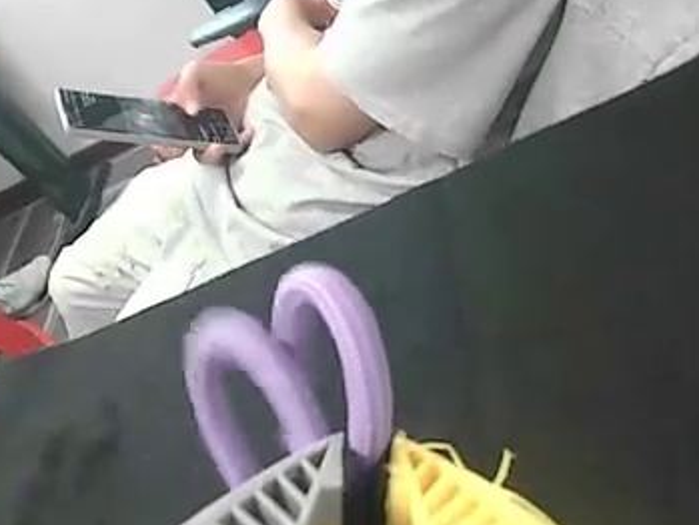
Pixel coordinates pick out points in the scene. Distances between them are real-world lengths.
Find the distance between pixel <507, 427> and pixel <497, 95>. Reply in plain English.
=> About 35.3 centimetres apart.
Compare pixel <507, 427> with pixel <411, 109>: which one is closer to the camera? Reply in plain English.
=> The nearer one is pixel <507, 427>.
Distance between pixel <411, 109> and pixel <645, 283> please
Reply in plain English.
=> It comes to 35.1 centimetres.
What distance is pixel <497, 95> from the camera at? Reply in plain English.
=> About 70.7 centimetres.
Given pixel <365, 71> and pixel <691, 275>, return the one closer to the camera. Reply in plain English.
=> Pixel <691, 275> is the nearer one.
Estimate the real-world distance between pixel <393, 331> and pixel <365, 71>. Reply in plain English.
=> 33.9 centimetres or so.
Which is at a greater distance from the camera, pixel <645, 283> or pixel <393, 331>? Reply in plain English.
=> Pixel <393, 331> sits farther back.
